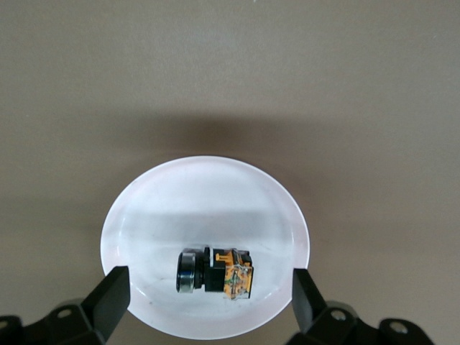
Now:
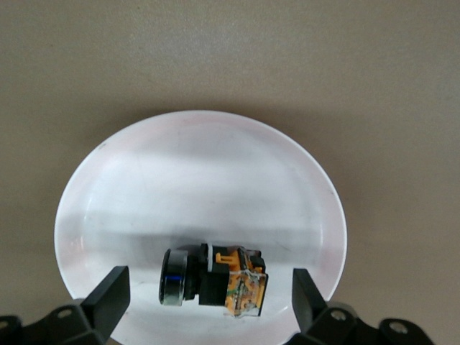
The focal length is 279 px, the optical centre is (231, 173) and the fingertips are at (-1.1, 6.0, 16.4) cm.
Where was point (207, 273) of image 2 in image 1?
[209, 268]
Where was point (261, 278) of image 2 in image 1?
[248, 270]
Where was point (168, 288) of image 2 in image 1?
[183, 280]
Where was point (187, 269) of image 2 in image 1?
[195, 266]
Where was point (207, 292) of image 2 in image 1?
[210, 282]
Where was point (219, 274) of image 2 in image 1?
[218, 268]
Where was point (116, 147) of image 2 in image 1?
[141, 183]
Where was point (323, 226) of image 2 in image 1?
[293, 230]
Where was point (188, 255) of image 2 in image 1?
[196, 256]
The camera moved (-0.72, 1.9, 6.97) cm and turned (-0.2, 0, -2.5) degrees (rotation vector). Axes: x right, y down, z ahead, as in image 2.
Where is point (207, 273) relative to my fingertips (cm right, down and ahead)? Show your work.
In image 1: (209, 268)
Lens distortion: small
With the camera's turn undone = (209, 268) rotated by (0.2, 0, 2.5) degrees = (205, 266)
Disparity in y = 266 − 273 = -7 px, too small to triangulate
Depth ≈ 17.0 cm
Right of the camera = (x − centre x) × depth / focal length = (207 − 231) × 17.0 / 279 = -1.5 cm
Down from the camera = (y − centre y) × depth / focal length = (273 − 173) × 17.0 / 279 = 6.1 cm
Offset = (right, down, depth) − fingertips = (-1.5, 6.1, 17.0) − (-1.1, 6.0, 16.4) = (-0.4, 0.1, 0.6) cm
Would closing now pinch that exact spot? maybe
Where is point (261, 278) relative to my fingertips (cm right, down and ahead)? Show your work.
In image 1: (248, 270)
Lens distortion: small
With the camera's turn undone = (248, 270) rotated by (0.2, 0, 2.5) degrees = (244, 270)
Disparity in x = 244 − 261 = -17 px
Pixels from centre = 244 − 231 = 13 px
Depth = (focal length × move right − pixels from centre × move ahead) / disparity = (279 × (-0.72) − 13 × 6.97) / (-17) = (-200.88 − 90.61) / (-17) = -291.49 / (-17) = 17.1 cm
Right of the camera = (x − centre x) × depth / focal length = (261 − 231) × 17.1 / 279 = 1.8 cm
Down from the camera = (y − centre y) × depth / focal length = (278 − 173) × 17.1 / 279 = 6.4 cm
Offset = (right, down, depth) − fingertips = (1.8, 6.4, 17.1) − (-1.1, 6.0, 16.4) = (2.9, 0.4, 0.7) cm
Would closing now pinch that exact spot? maybe
